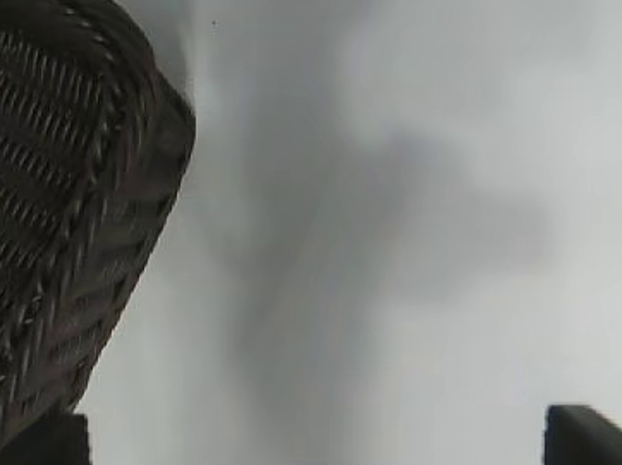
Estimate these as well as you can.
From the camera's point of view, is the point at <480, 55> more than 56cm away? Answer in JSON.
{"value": false}
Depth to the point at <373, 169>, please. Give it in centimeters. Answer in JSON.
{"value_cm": 32.6}
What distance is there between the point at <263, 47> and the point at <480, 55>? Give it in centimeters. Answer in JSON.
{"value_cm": 8.5}
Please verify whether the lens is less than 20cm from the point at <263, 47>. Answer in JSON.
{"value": false}
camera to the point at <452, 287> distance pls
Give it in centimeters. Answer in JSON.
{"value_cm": 31.2}
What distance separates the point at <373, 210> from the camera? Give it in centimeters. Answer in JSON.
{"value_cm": 32.5}
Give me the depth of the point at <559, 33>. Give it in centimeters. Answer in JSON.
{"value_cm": 30.7}
